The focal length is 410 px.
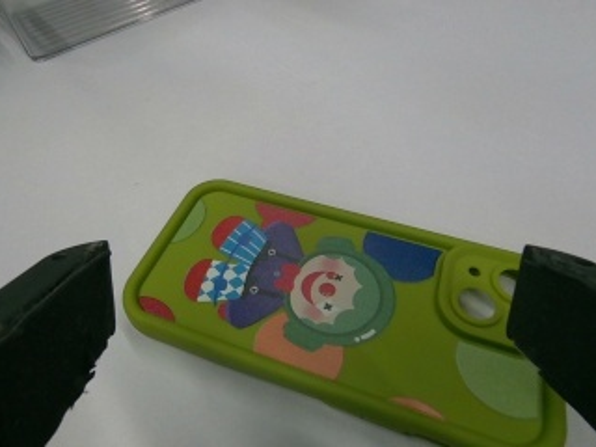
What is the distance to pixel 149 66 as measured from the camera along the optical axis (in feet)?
0.889

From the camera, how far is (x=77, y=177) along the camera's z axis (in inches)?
8.07

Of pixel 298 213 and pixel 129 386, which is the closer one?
pixel 129 386

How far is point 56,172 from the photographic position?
208mm

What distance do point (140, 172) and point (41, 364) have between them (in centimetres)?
15.8

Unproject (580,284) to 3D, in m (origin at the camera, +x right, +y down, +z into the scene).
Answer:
(0.050, 0.011, 0.075)

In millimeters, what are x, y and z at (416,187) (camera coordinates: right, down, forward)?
(56, -17, 197)

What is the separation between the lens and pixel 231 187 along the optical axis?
182 millimetres

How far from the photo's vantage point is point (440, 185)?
197mm

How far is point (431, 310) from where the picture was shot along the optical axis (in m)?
0.146

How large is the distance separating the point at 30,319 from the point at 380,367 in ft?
0.347

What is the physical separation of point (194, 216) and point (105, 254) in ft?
0.298

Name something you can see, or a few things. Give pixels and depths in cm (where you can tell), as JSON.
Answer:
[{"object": "clear rack", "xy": [79, 15]}, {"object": "green case", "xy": [341, 308], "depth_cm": 14.6}]

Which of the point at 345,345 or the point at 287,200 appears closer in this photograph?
the point at 345,345

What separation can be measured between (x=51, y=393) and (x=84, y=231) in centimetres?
13.4

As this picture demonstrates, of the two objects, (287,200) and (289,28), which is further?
(289,28)

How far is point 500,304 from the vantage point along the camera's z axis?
0.147 meters

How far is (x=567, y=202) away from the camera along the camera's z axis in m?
0.190
